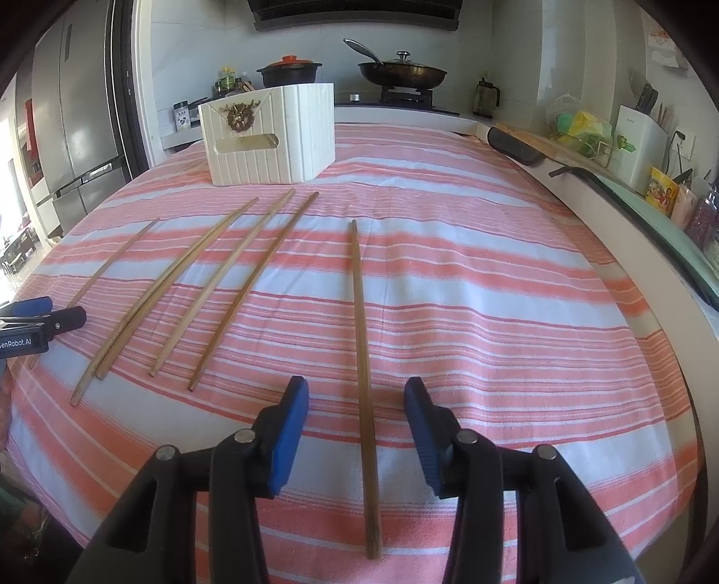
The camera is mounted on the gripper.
Q1. What is the distance between the camera and the surface at (351, 475)?
1) 9.4 centimetres 2) 14.9 centimetres
A1. 1)

Q2. Tell me the distance between the surface at (138, 298) and the surface at (289, 314).
1) 21.0 centimetres 2) 13.0 centimetres 3) 5.0 centimetres 4) 8.0 centimetres
A2. 2)

Q3. Depth-wise, the surface at (289, 314) or the surface at (217, 419): which comes first?
1) the surface at (217, 419) 2) the surface at (289, 314)
A3. 1)

Q4. Find the distance between the surface at (284, 540) and the surface at (561, 254).
1) 29.8 centimetres 2) 17.9 centimetres 3) 6.4 centimetres 4) 10.7 centimetres
A4. 1)

Q5. what is distance of the surface at (284, 540) to the camera
1) 7.3 centimetres 2) 14.7 centimetres 3) 29.8 centimetres
A5. 1)

